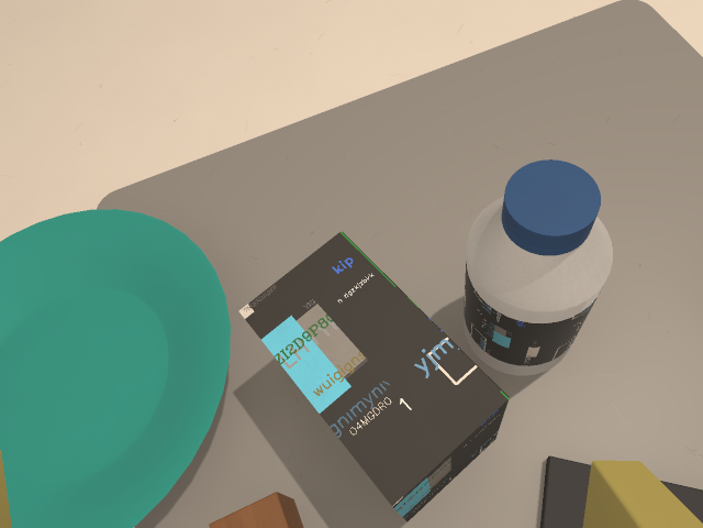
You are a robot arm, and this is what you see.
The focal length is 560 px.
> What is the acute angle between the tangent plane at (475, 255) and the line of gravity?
Roughly 31 deg
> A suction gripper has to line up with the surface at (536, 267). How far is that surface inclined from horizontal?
Roughly 58 deg
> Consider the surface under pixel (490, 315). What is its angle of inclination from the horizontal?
Roughly 90 deg
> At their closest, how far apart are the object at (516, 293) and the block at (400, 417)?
Roughly 0.021 m
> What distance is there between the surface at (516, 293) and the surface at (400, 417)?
Roughly 0.060 m
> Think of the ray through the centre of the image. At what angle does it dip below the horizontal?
Roughly 60 deg
